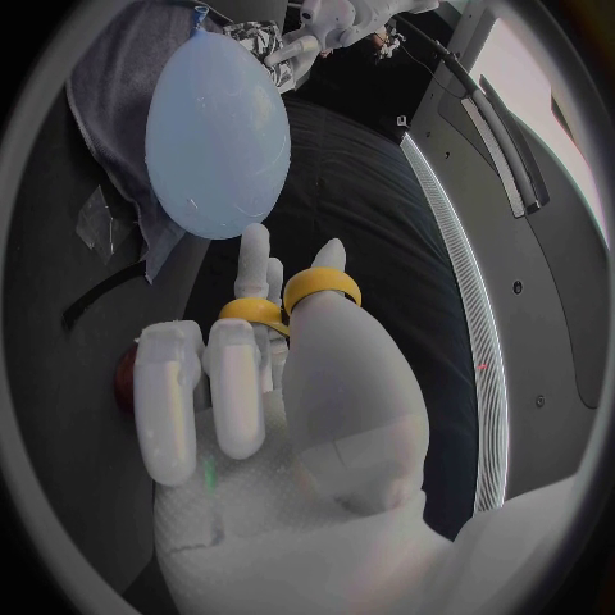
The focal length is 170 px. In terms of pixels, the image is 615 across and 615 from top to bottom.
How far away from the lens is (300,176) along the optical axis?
1050 mm

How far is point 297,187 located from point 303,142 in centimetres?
55.9

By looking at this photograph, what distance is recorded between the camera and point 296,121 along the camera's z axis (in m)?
1.360

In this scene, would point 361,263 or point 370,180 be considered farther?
point 370,180

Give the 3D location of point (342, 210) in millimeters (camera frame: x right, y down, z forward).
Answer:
(267, -508, 1053)

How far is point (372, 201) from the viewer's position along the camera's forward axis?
1.209m

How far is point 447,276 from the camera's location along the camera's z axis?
1235 millimetres

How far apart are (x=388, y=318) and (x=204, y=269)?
0.959 meters

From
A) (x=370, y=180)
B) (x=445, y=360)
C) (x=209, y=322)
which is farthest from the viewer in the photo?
(x=370, y=180)

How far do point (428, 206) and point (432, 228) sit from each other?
33.7cm

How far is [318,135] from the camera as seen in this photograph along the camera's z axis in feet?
4.437

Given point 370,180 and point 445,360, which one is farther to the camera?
point 370,180

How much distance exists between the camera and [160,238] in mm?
202

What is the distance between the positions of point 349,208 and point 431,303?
807mm

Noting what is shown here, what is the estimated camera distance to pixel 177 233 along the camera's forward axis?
0.234 m

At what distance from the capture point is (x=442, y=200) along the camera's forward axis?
1331 millimetres

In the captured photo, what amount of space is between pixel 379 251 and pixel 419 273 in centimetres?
39.0

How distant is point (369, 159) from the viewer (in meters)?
1.484

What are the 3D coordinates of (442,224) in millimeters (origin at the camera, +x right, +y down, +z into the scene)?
(1450, -678, 1354)

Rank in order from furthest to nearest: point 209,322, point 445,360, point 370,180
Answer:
point 370,180 → point 445,360 → point 209,322

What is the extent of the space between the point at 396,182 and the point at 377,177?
312 millimetres

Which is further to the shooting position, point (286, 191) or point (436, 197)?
point (436, 197)

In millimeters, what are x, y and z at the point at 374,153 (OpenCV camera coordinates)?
(844, -1435, 1600)
